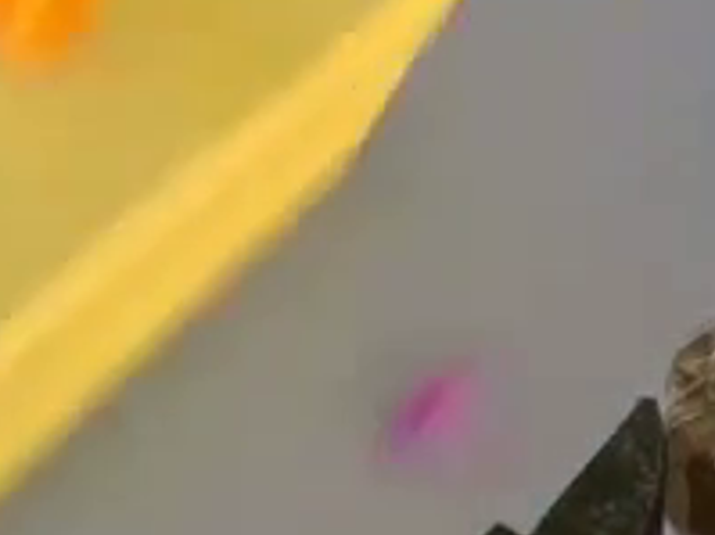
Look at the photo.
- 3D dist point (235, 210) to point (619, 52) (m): 0.121
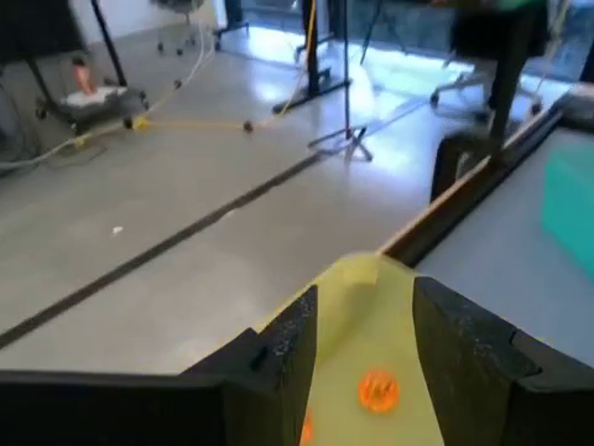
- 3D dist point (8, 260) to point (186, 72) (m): 2.500
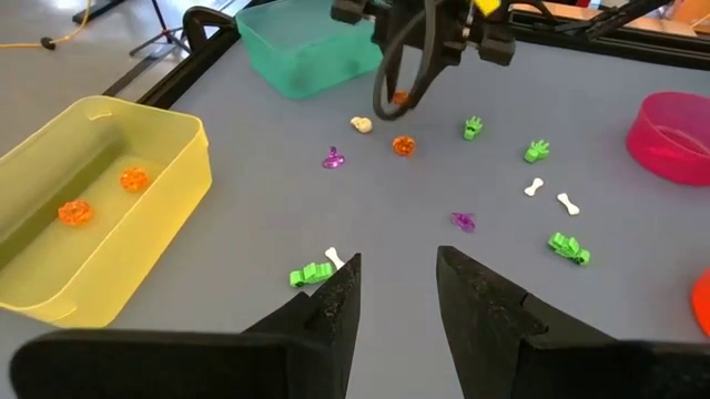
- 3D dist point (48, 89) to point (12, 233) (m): 2.128
